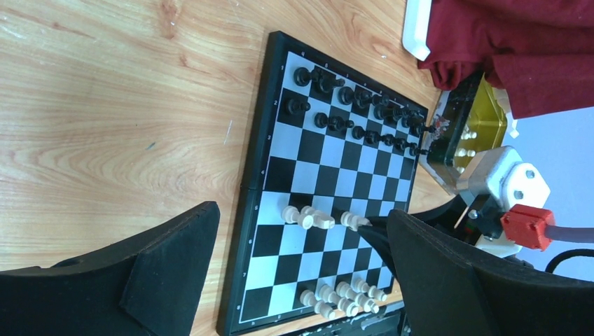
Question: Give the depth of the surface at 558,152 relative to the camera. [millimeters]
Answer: The surface at 558,152 sits about 690 millimeters away.

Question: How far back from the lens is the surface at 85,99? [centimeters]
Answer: Roughly 19.5 centimeters from the viewpoint.

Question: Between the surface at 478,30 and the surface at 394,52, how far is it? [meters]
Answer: approx 0.118 meters

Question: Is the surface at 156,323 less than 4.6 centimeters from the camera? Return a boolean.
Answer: false

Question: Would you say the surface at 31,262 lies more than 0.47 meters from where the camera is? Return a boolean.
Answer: false

